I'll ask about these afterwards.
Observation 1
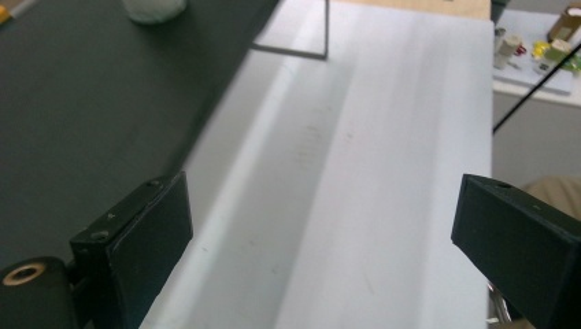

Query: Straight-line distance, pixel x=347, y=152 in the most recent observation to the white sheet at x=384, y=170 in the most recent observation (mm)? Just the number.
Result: 53
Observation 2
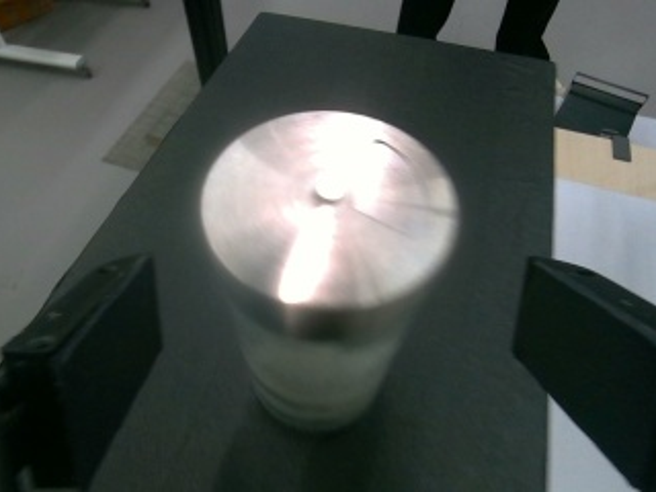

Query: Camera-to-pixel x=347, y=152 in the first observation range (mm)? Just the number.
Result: 400
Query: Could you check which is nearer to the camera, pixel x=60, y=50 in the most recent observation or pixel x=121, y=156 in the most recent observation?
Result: pixel x=121, y=156 in the most recent observation
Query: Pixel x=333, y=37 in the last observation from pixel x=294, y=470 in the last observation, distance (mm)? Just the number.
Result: 244
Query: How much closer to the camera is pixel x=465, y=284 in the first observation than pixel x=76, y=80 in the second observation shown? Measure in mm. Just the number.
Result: 1184
